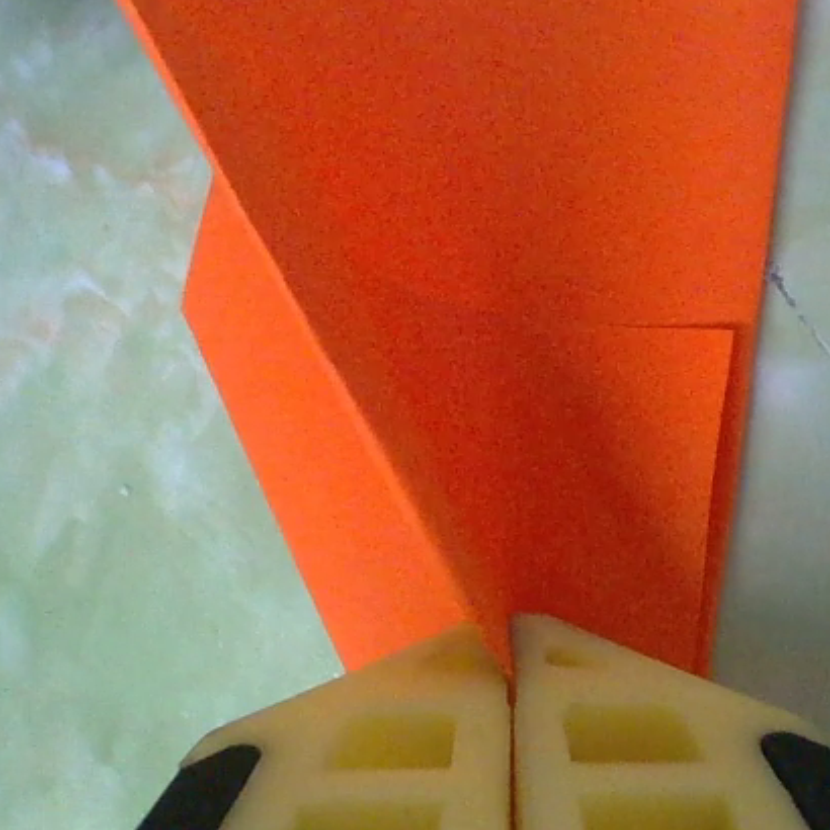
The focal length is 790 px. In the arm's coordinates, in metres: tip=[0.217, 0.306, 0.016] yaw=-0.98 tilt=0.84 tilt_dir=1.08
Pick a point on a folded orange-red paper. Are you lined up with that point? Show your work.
Folded orange-red paper: pixel (490, 164)
Where the gripper would land if it went straight down: (530, 652)
Error right in the picture ≈ -0.001 m
Error up in the picture ≈ 0.065 m
Picture right, in the arm's axes = (cos(yaw), sin(yaw)) = (cos(-0.98), sin(-0.98)) = (0.557, -0.830)
Picture up, in the arm's axes = (-sin(yaw), cos(yaw)) = (0.830, 0.557)
Move = error right * picture right + error up * picture up = -0.001 * (0.557, -0.830) + 0.065 * (0.830, 0.557) = (0.053, 0.037) m
Target = tip + move = (0.217, 0.306) + (0.053, 0.037) = (0.270, 0.343) m
Length of the move = sqrt(0.053^2 + 0.037^2) = 0.065 m
Lined up (within 0.02 m)? 0.065 >= 0.02, so no
